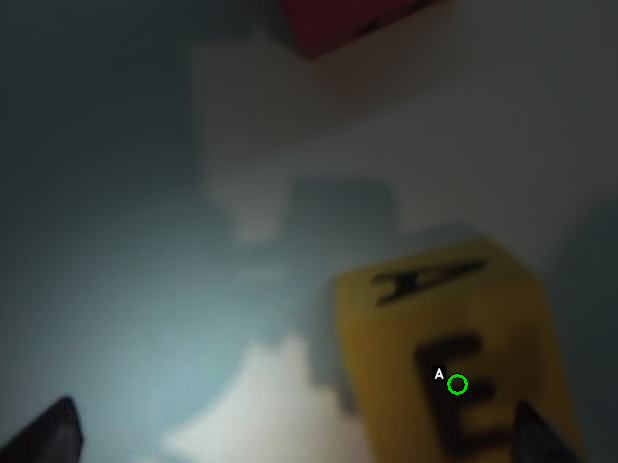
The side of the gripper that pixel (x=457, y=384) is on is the right.
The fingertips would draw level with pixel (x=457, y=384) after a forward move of 5.4 cm.
